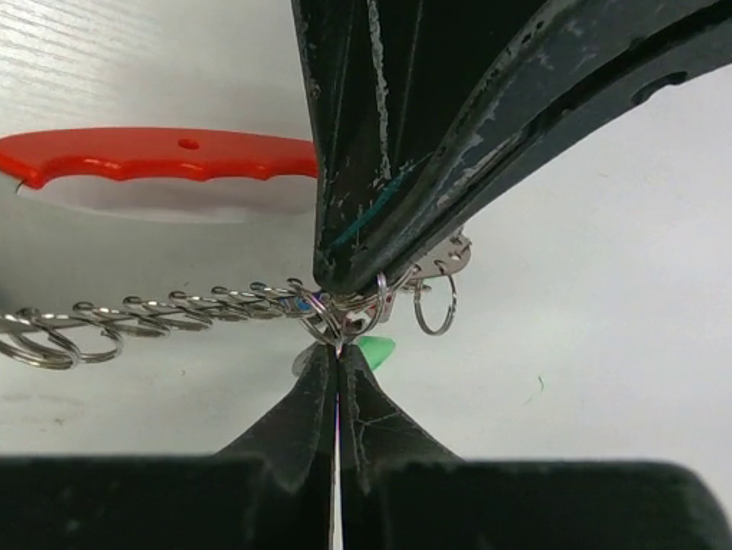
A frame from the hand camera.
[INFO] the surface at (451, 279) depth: 27.1 cm.
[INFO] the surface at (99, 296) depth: 13.2 cm.
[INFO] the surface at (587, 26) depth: 7.3 cm.
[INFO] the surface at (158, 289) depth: 13.7 cm.
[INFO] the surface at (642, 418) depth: 37.1 cm.
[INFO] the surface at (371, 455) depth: 7.6 cm.
